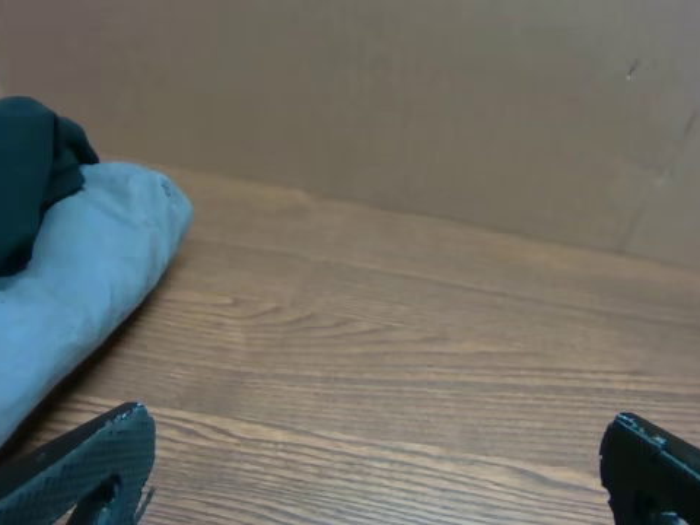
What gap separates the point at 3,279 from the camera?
25.3 cm

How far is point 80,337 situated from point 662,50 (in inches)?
24.00

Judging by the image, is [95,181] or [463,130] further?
[463,130]

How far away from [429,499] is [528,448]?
0.286ft

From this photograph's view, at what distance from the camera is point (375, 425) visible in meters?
0.310

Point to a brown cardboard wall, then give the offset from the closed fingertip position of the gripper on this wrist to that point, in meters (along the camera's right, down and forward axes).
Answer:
(499, 101), offset (0.169, -0.222, 0.445)

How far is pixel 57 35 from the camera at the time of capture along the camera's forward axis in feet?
1.779

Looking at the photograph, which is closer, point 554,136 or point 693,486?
point 693,486

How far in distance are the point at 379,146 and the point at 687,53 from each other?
359 mm

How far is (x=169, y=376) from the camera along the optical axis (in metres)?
0.318

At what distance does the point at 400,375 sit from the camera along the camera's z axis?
0.355 meters

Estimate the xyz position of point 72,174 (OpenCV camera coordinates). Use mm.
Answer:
(-189, -60, 335)

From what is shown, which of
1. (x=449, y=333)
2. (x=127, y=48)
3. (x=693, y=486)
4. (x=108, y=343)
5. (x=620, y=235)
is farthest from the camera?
(x=620, y=235)

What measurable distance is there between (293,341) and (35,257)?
173 millimetres

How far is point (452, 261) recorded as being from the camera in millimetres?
522

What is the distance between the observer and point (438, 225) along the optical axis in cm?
59.6

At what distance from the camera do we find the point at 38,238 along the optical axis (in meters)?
0.287

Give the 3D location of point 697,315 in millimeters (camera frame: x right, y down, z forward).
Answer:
(402, 62, 515)
